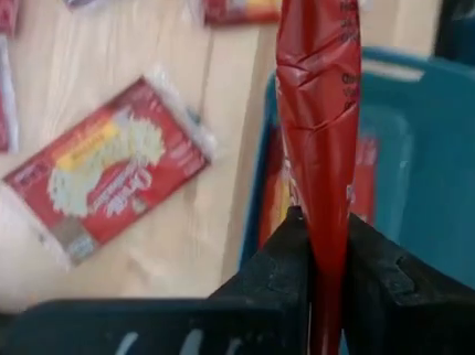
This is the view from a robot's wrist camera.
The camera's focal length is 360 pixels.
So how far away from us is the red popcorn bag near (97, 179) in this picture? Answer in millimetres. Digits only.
328
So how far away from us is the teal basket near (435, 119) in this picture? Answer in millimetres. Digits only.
333
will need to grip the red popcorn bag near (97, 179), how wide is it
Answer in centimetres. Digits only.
10.1
